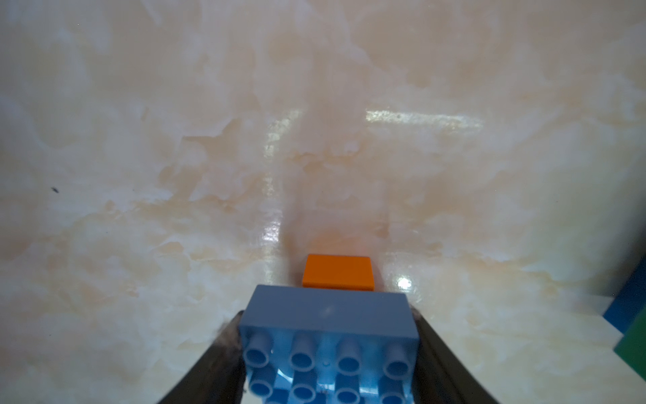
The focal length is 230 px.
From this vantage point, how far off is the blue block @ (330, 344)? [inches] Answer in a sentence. The range from the camera to the blue block @ (330, 344) is 2.9 inches.
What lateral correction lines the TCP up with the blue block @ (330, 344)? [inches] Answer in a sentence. To be in line with the blue block @ (330, 344), the fingertips should slide 0.1 inches right.
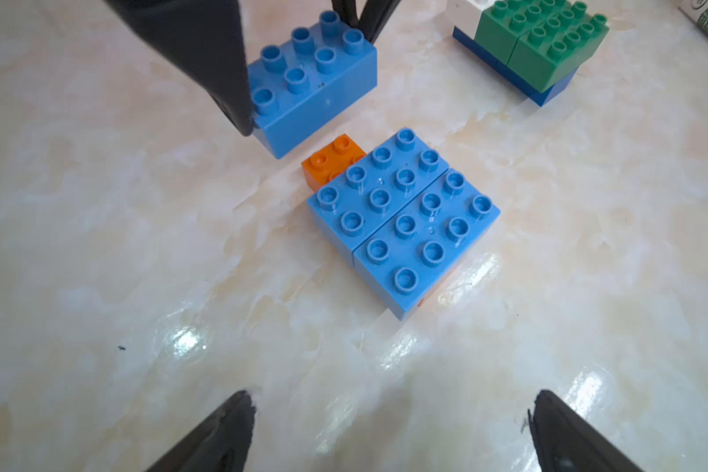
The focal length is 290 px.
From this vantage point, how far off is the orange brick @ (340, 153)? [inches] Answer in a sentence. The range from the camera to the orange brick @ (340, 153) is 5.7 inches.
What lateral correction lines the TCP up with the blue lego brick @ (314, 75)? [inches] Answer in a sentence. To be in line with the blue lego brick @ (314, 75), the fingertips should slide 1.4 inches left.
